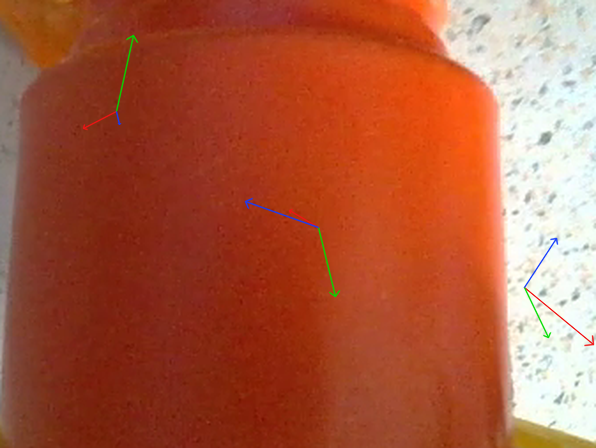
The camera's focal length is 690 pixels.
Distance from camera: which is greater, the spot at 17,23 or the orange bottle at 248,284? the spot at 17,23
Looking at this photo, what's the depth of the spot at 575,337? around 20.0 cm
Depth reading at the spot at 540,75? around 17.7 cm
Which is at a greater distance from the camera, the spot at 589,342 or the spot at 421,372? the spot at 589,342
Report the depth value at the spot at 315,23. around 5.9 cm
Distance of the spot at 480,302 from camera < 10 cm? yes
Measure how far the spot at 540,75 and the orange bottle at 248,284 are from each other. around 14.6 cm
